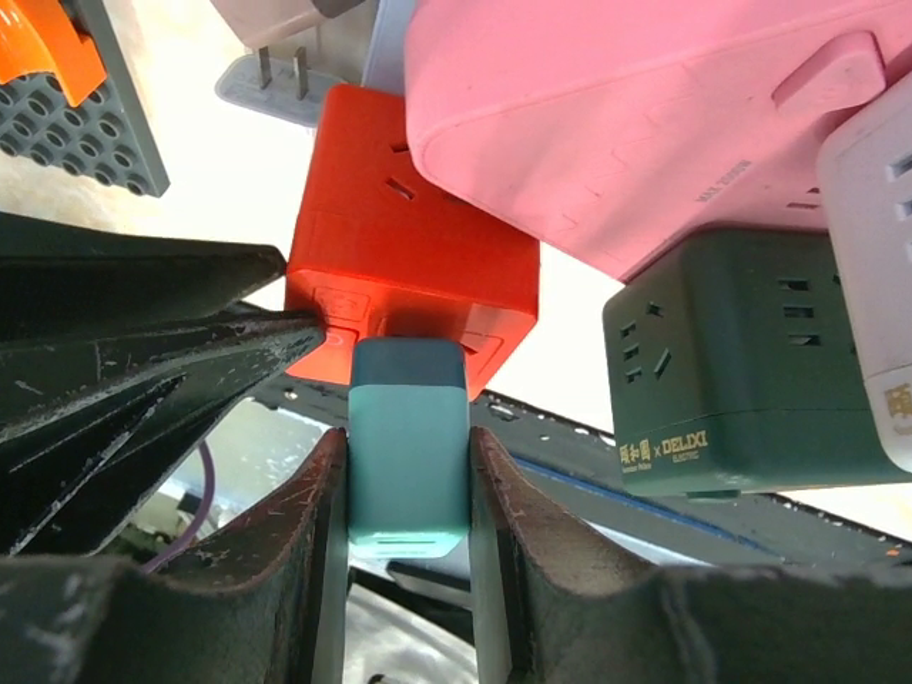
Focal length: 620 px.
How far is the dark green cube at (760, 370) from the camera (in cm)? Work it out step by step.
Actual size ≈ 5.6 cm
Endpoints: (747, 229), (771, 488)
Apparent size = √((771 − 747)² + (488 − 229)²) = 260 px
Depth = focal length × actual size ÷ apparent size = 620 × 5.6 ÷ 260 = 13.4 cm
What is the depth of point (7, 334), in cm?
12.0
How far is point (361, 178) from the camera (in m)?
0.142
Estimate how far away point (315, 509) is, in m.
0.091
